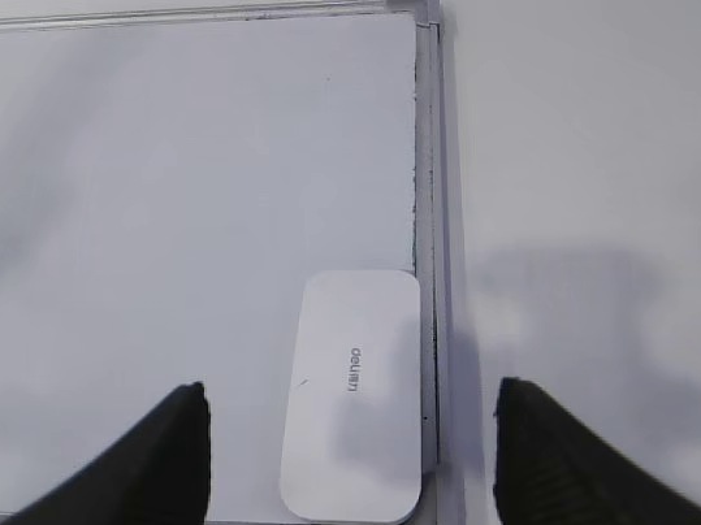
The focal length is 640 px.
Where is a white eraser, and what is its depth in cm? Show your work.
Position in the image: (353, 396)
Edge pixels: (289, 398), (420, 398)
Size in the image = 420 - 289 = 131 px
Actual size ~ 6.2 cm
Distance = focal length * actual size / size in the image = 640 * 6.2 / 131 = 30.3 cm
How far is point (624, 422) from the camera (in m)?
0.327
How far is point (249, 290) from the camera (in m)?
0.383
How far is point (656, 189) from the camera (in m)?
0.418
